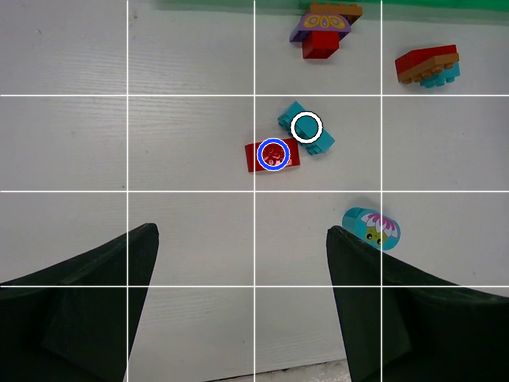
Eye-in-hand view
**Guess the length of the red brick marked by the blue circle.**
6 cm

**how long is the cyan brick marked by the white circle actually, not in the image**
6 cm

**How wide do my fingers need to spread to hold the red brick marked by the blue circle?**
3 cm

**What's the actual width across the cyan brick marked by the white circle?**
3 cm

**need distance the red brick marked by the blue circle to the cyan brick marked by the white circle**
5 cm

